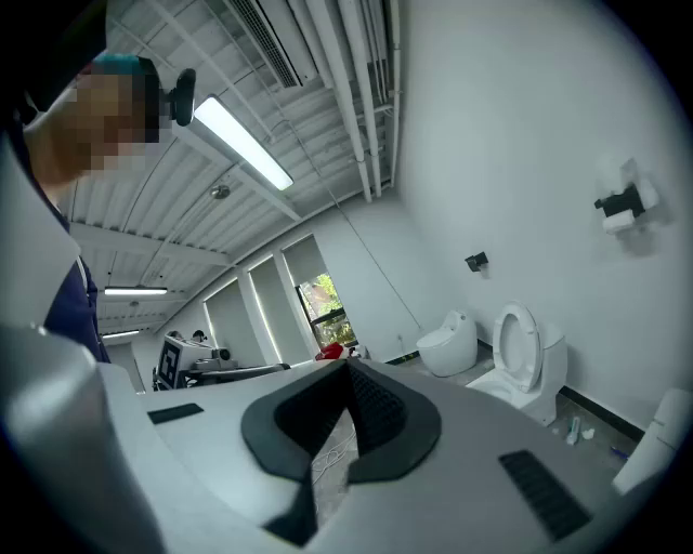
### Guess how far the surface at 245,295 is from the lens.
About 116.2 in.

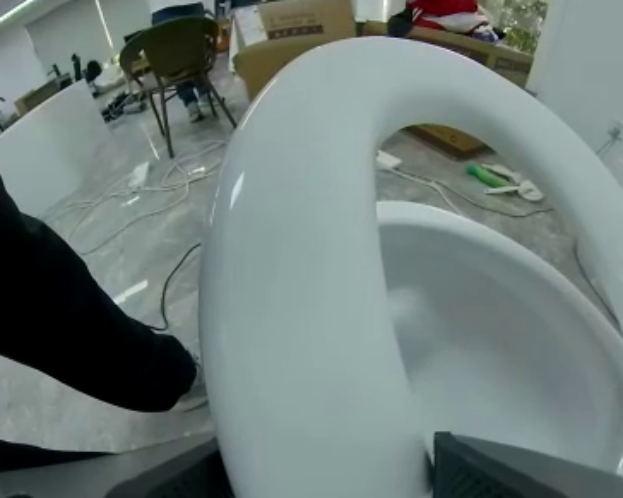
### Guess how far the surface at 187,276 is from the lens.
About 32.1 in.

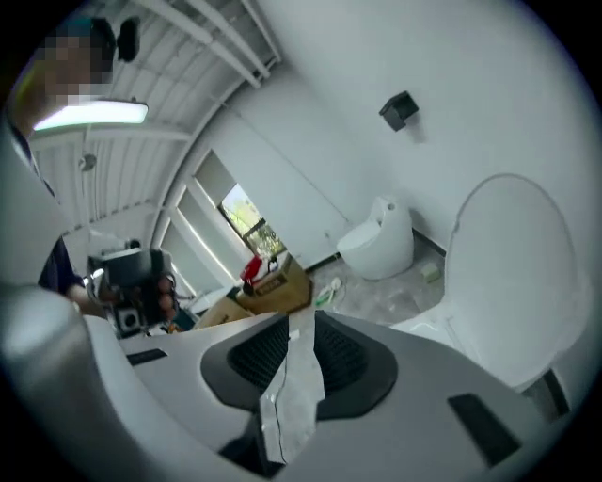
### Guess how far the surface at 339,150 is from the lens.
About 58.2 in.

